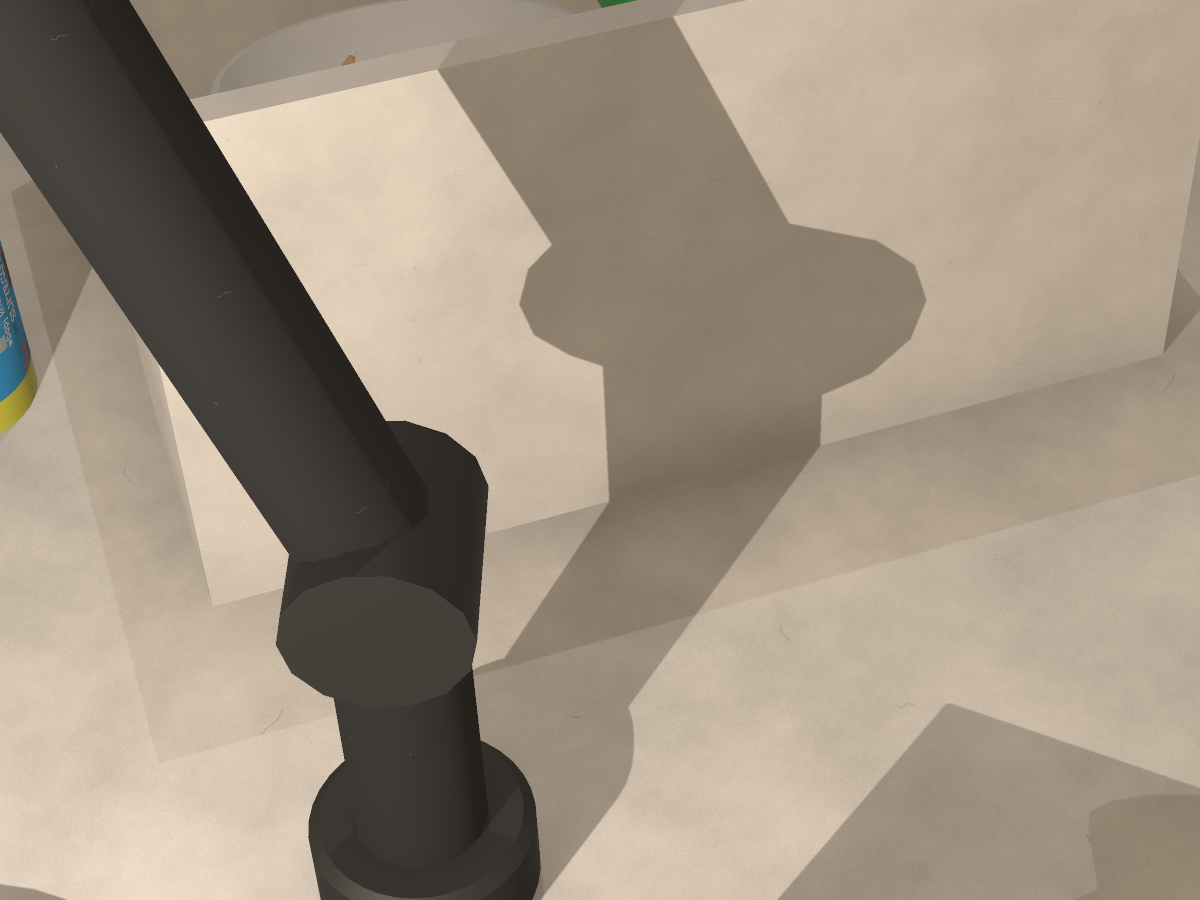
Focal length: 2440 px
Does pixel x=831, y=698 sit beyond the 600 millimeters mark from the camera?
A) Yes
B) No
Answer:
A) Yes
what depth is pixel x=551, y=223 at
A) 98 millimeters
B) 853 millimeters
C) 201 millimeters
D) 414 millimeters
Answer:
B) 853 millimeters
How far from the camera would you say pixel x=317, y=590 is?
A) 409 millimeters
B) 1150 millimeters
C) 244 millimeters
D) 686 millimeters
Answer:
D) 686 millimeters
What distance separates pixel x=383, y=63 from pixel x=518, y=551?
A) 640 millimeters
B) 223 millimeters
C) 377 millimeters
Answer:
B) 223 millimeters
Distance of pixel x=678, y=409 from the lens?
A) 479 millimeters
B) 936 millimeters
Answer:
B) 936 millimeters
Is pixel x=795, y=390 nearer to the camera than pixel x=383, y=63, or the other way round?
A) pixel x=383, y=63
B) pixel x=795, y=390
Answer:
A) pixel x=383, y=63
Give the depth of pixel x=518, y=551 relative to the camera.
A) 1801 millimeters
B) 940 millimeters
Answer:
B) 940 millimeters
